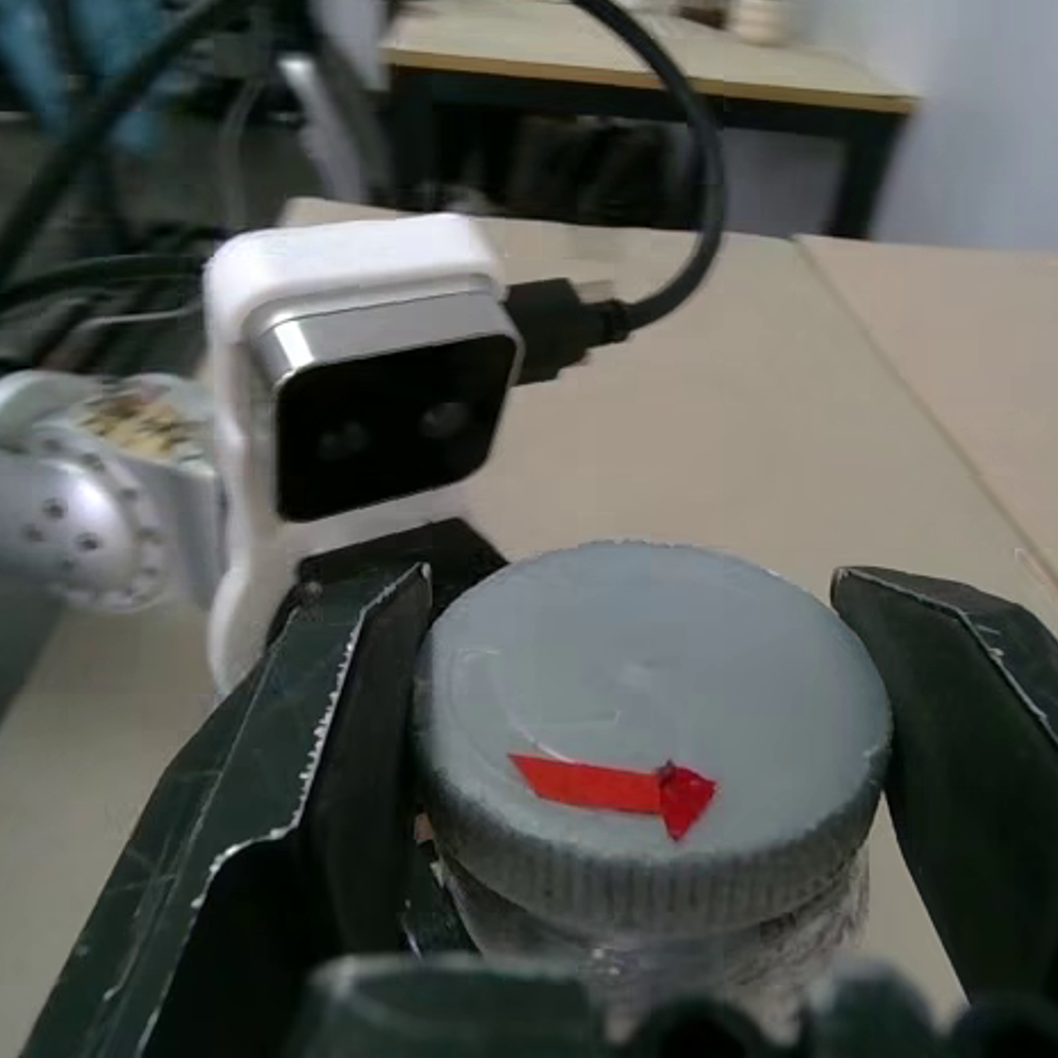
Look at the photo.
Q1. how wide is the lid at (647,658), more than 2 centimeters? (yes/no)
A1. Yes

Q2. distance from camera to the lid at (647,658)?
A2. 8.7 centimeters

